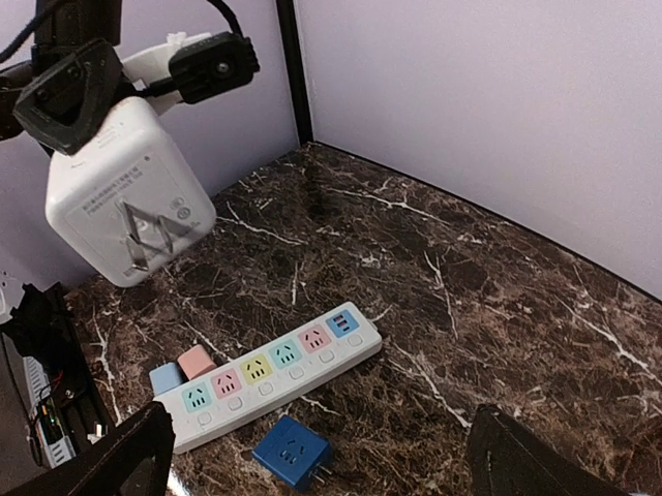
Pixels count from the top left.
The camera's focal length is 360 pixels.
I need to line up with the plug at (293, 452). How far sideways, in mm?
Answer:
Left: 29 mm.
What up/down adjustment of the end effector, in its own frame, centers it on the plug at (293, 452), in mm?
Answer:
Down: 228 mm.
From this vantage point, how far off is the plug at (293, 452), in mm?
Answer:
311 mm.
